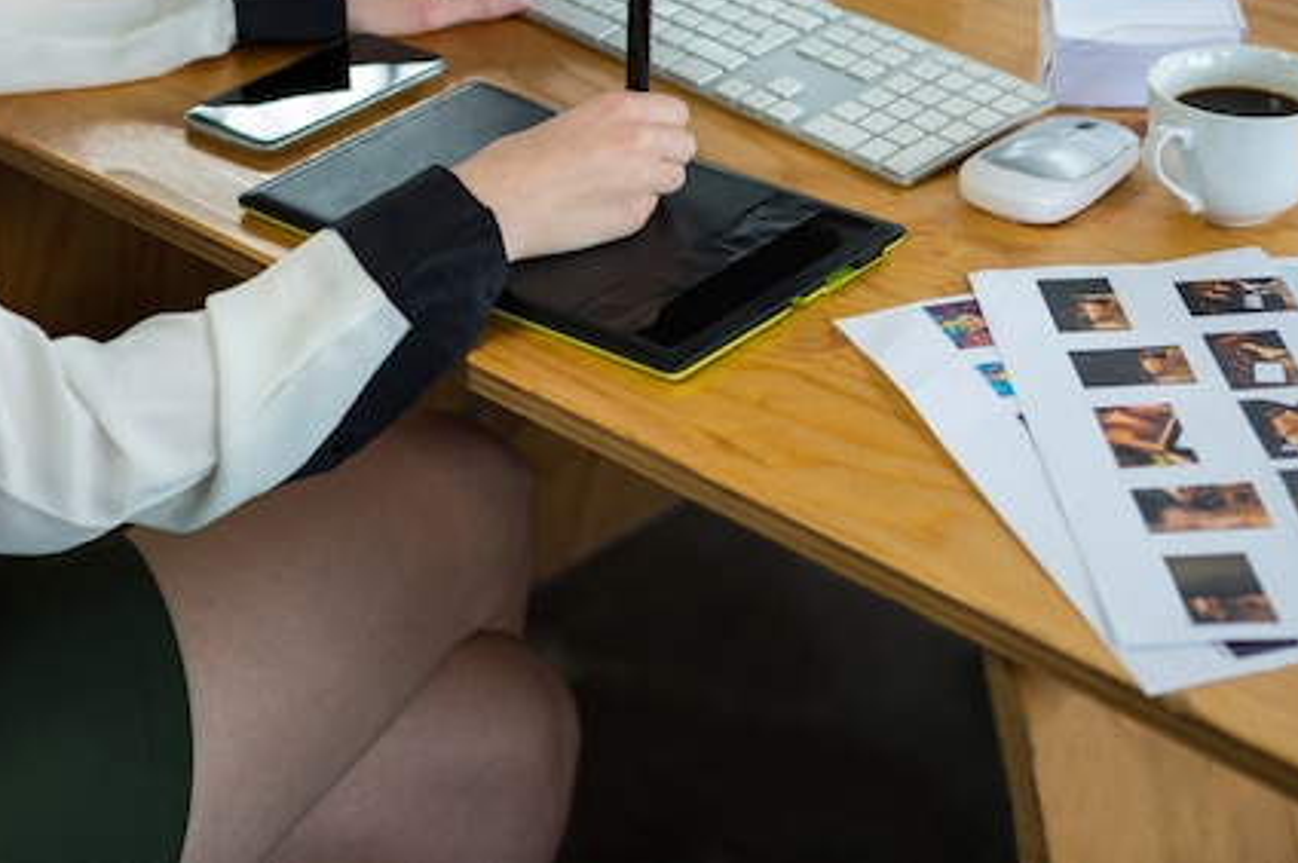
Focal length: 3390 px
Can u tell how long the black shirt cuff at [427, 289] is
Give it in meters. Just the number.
0.13
